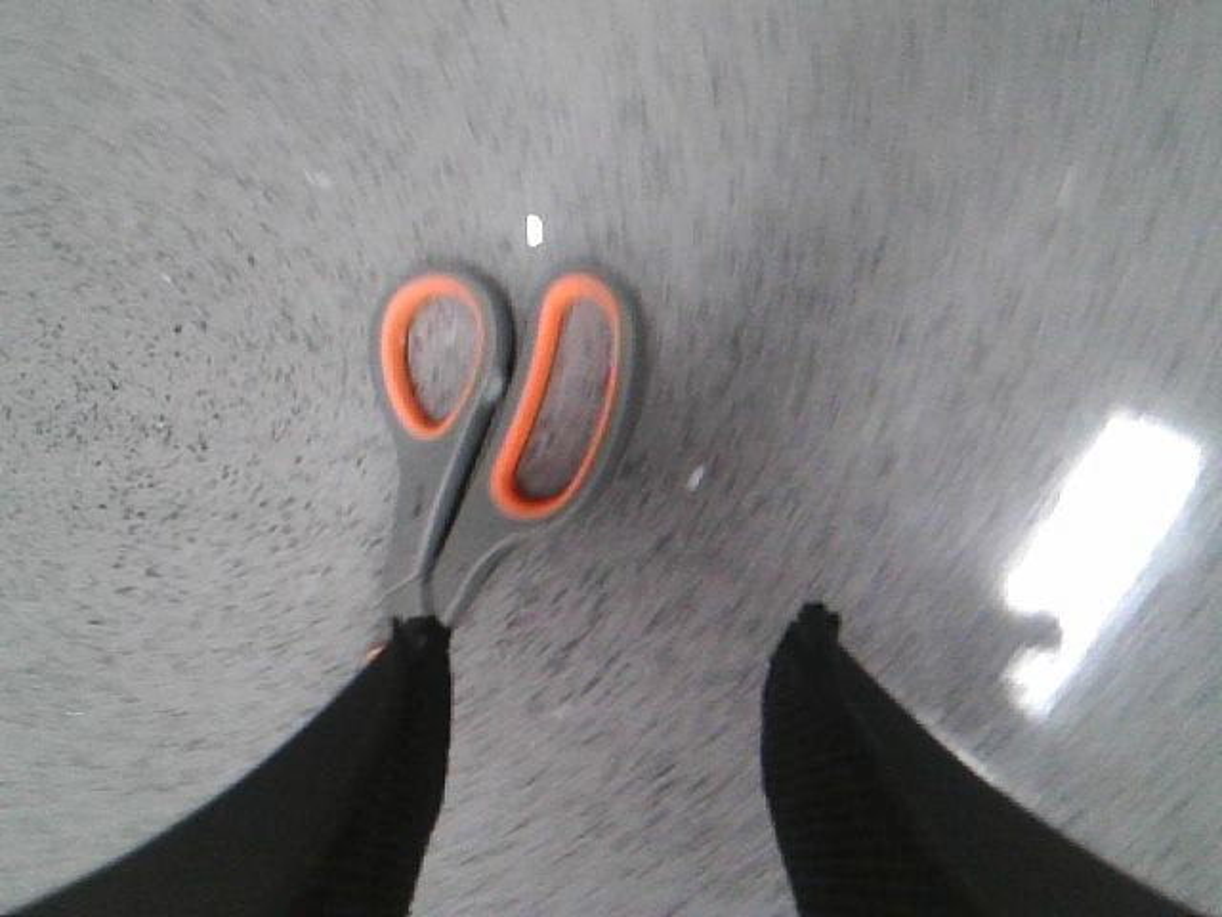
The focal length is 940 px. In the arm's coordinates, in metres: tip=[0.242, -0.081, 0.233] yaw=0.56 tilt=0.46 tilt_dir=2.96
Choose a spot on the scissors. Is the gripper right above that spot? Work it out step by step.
Scissors: pixel (464, 507)
Going straight down, the gripper lands at: (770, 535)
Error right in the image ≈ -0.078 m
Error up in the image ≈ 0.003 m
Image right, in the arm's axes = (cos(yaw), sin(yaw)) = (cos(0.56), sin(0.56)) = (0.847, 0.531)
Image up, in the arm's axes = (-sin(yaw), cos(yaw)) = (-0.531, 0.847)
Move = error right * image right + error up * image up = -0.078 * (0.847, 0.531) + 0.003 * (-0.531, 0.847) = (-0.068, -0.039) m
New position = tip + move = (0.242, -0.081) + (-0.068, -0.039) = (0.174, -0.120) m
Distance to move = sqrt((-0.068)^2 + (-0.039)^2) = 0.078 m
Lined up (within 0.02 m)? 0.078 >= 0.02, so no
